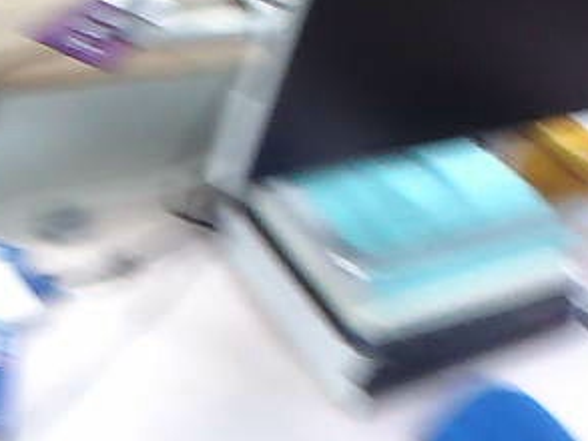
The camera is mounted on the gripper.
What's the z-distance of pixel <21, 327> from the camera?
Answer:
72.7 centimeters
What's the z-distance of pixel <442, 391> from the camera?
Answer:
82.4 centimeters
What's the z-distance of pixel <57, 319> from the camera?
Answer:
74.6 centimeters
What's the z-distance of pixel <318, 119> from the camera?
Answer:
64.7 centimeters
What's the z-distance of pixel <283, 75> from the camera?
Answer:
59.4 centimeters
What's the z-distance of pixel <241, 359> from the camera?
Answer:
77.8 centimeters
